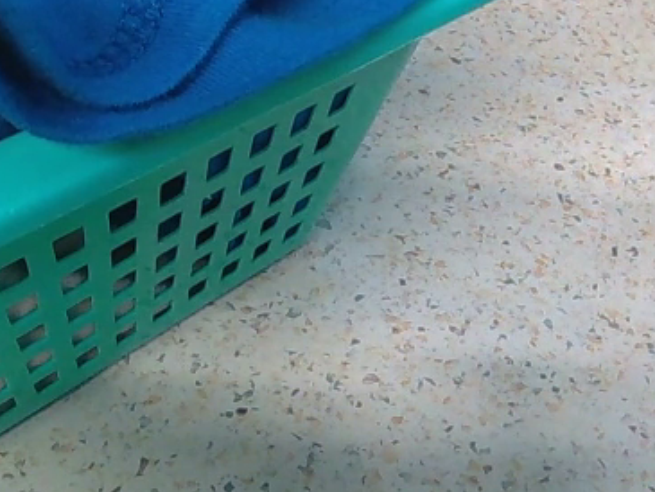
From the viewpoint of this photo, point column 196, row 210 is 14.5 cm away.
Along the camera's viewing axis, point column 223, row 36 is 10.1 cm out.
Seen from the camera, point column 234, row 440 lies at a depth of 17.5 cm.
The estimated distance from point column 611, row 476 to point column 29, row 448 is 14.5 cm.
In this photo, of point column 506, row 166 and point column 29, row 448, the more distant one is point column 506, row 166.
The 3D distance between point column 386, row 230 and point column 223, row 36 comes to 13.0 cm.
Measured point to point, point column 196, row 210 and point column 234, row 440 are 6.4 cm apart.
